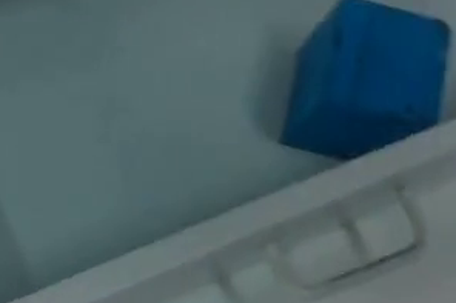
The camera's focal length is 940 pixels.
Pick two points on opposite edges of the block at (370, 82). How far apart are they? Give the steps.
Physical size ~ 6.9 cm
Edges: (295, 67), (443, 97)
Size in pixels = sqrt((443 - 295)**2 + (97 - 67)**2) = 151 px
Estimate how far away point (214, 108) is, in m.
0.432
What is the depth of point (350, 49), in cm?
38.9
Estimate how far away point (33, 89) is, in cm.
42.2
